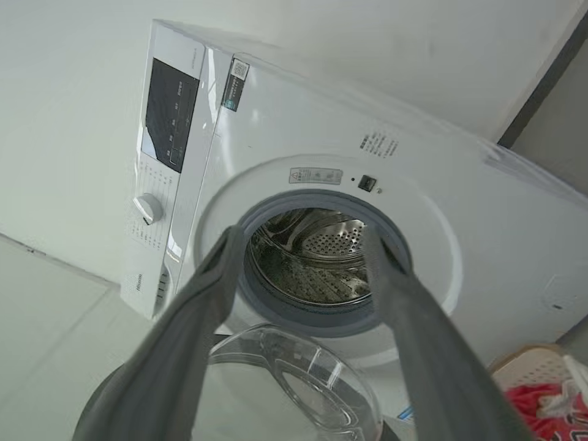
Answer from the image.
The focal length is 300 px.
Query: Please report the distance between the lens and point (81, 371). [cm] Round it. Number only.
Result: 106
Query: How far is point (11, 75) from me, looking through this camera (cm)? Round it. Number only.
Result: 104
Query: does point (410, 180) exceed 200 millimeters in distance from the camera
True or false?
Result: true
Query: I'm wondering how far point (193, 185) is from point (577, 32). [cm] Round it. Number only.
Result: 104
